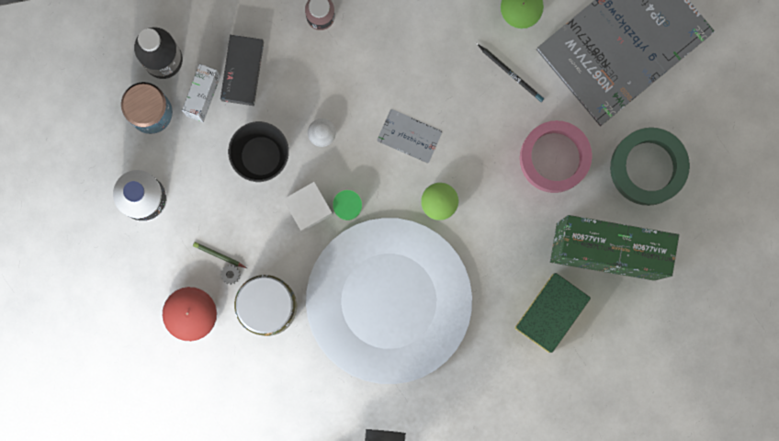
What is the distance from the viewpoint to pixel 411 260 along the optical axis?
11.599 feet

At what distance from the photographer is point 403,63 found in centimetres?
355.6

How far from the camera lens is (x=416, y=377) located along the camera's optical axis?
3.514 m

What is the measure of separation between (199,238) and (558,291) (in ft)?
1.791

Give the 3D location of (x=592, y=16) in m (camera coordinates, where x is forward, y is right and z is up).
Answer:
(3.537, 0.307, 0.307)

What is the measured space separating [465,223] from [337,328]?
0.817 ft

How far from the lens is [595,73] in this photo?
3532 millimetres

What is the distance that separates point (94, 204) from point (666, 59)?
89.0 cm

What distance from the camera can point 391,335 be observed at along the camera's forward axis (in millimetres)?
3529

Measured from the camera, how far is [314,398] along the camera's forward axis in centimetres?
352.7

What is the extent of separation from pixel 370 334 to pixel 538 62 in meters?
0.484

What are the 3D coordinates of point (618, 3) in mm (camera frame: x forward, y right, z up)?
(3539, 345, 327)

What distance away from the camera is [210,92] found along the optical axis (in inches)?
137.57

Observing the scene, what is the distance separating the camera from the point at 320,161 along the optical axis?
3547 millimetres
